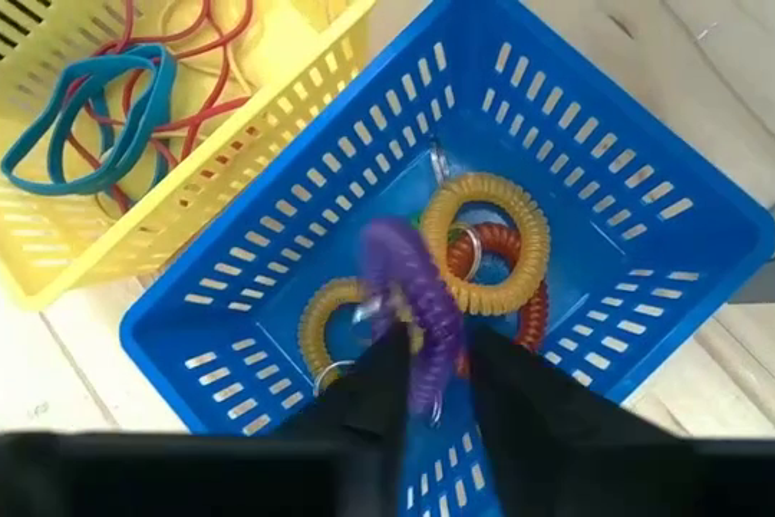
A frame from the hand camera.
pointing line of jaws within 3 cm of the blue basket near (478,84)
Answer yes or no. no
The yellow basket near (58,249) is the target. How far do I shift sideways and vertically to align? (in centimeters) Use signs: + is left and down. 13.3, -0.1
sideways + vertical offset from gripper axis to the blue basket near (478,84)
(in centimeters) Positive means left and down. -1.8, -5.6
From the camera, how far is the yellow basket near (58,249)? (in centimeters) 16.7
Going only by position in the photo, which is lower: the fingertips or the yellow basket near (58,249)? the fingertips
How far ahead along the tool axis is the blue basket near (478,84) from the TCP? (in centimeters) 7.9
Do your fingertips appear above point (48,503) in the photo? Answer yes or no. yes
